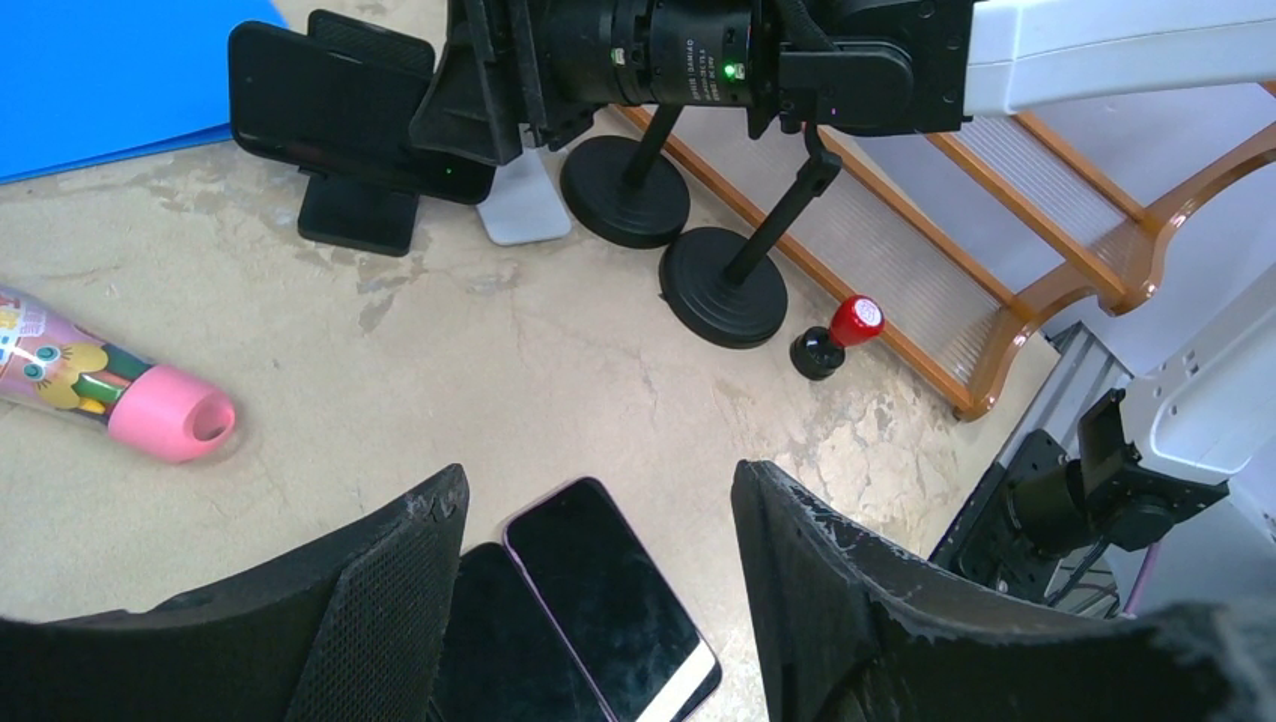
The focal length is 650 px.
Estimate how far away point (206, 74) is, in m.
0.433
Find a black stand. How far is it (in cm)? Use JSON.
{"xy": [626, 196], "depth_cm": 52.4}
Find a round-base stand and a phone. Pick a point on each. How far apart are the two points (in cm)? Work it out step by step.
Round-base stand: pixel (733, 312), depth ≈ 50.7 cm
Phone: pixel (649, 662), depth ≈ 36.5 cm
Difference in the image plane ≈ 22.1 cm
Depth difference = 50.7 - 36.5 = 14.2 cm
Straight-line distance = √(difference in the image plane² + depth difference²) = √(22.1² + 14.2²) = 26.3 cm
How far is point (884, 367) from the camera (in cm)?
56.7
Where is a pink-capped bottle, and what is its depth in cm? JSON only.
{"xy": [68, 375], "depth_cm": 29.4}
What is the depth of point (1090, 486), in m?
0.446
